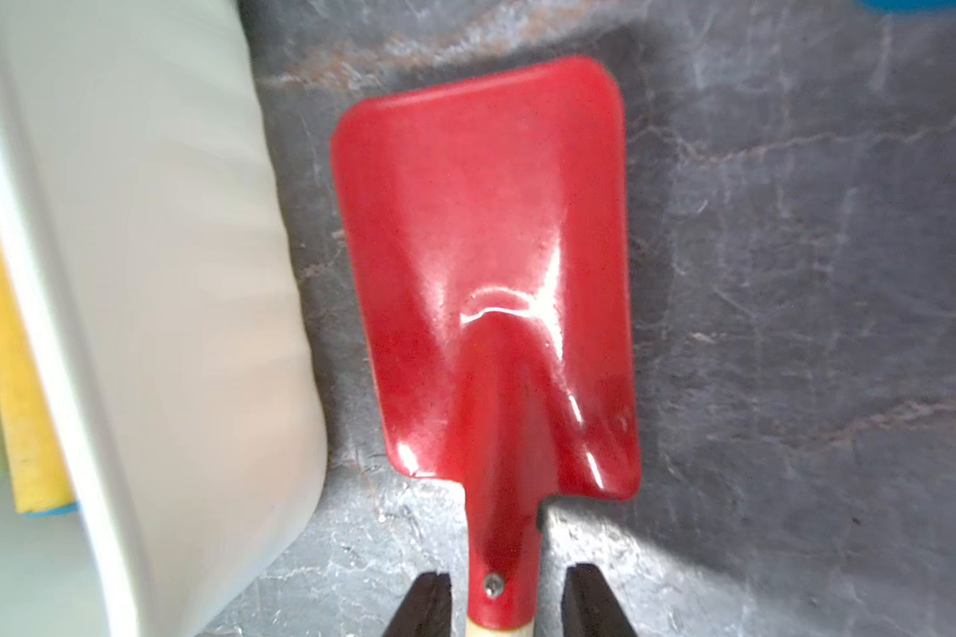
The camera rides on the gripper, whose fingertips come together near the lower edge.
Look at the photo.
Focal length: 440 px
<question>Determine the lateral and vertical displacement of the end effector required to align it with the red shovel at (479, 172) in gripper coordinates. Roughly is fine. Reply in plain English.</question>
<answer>In the end effector's frame, pointing the fingers straight at the red shovel at (479, 172) calls for a shift of 1 cm left and 8 cm up.</answer>
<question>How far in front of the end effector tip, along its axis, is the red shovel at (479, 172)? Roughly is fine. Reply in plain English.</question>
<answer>Along the gripper's pointing direction, the red shovel at (479, 172) lies ahead of the fingertips by 4 cm.</answer>
